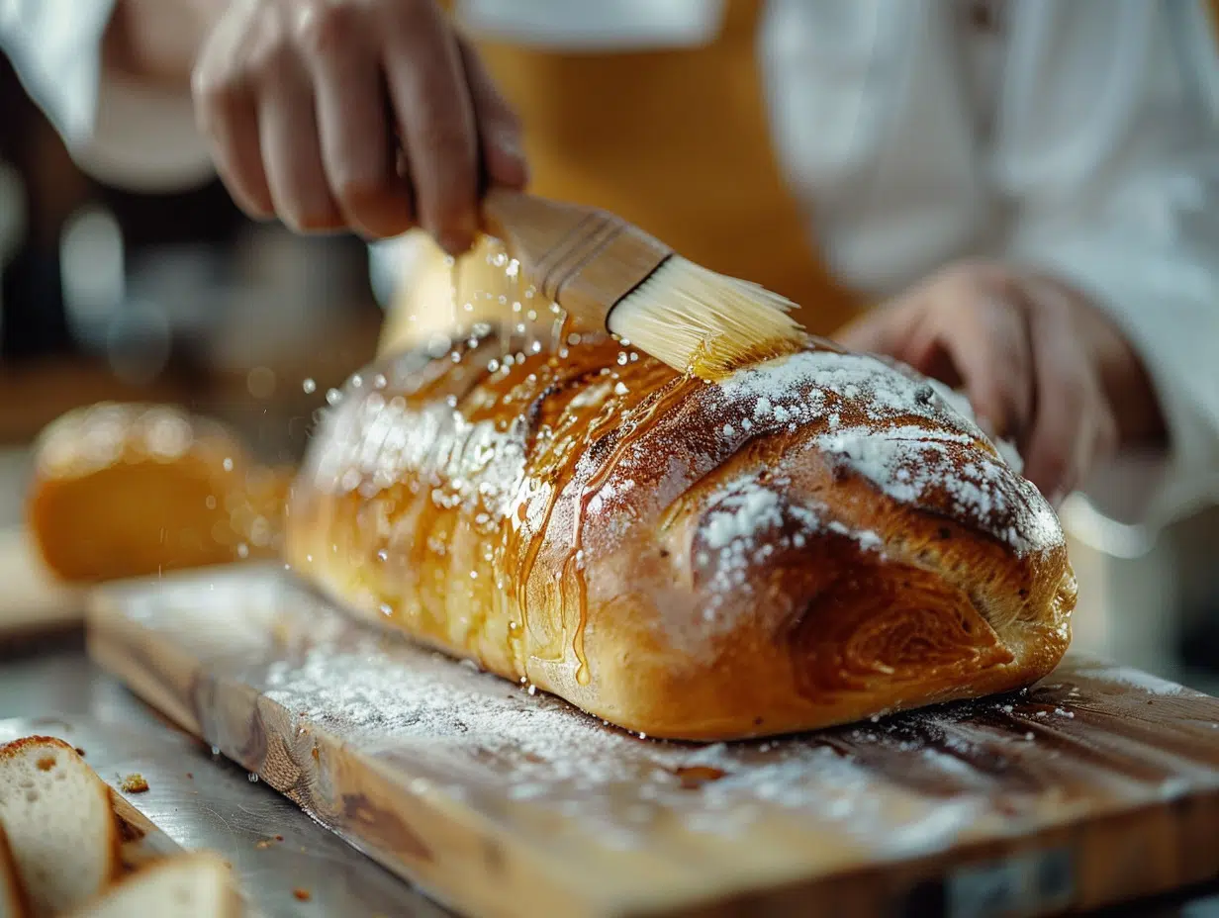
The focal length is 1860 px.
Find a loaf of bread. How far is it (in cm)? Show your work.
Position in the image: (682, 530)
Opposite edges: (298, 482), (1072, 586)
Size in the image = √((1072 − 298)² + (586 − 482)²) = 781 px
True size ≈ 23.8 cm
Depth = focal length × true size ÷ size in the image = 1860 × 23.8 ÷ 781 = 56.7 cm
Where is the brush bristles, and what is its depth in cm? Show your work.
Position in the image: (705, 320)
Opposite edges: (613, 308), (803, 331)
Size in the image = √((803 − 613)² + (331 − 308)²) = 191 px
True size ≈ 6.1 cm
Depth = focal length × true size ÷ size in the image = 1860 × 6.1 ÷ 191 = 59.4 cm
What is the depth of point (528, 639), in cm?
59.8
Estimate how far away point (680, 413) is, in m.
0.574
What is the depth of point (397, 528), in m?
0.687
